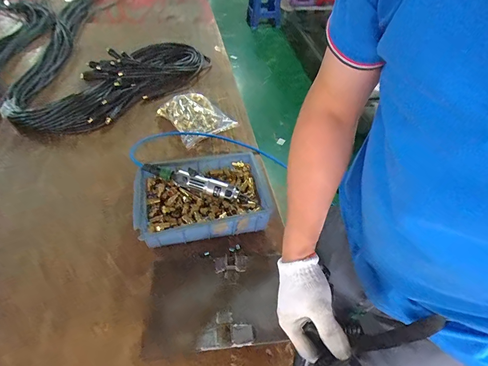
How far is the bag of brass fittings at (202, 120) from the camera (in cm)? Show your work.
Endpoints: (157, 111), (238, 125)
True size ≈ 27.4 cm
Size in pixels = √((238 − 157)² + (125 − 111)²) = 82 px
Focal length ≈ 290 px
Distance = focal length × true size ÷ size in pixels = 290 × 27.4 ÷ 82 = 96.9 cm
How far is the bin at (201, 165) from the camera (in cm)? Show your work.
Endpoints: (132, 211), (270, 189)
True size ≈ 33.7 cm
Size in pixels = √((270 − 132)² + (211 − 189)²) = 140 px
Distance = focal length × true size ÷ size in pixels = 290 × 33.7 ÷ 140 = 69.8 cm
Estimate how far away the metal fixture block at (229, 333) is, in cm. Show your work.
Endpoints: (198, 341), (255, 335)
True size ≈ 10.6 cm
Size in pixels = √((255 − 198)² + (341 − 335)²) = 57 px
Distance = focal length × true size ÷ size in pixels = 290 × 10.6 ÷ 57 = 53.9 cm
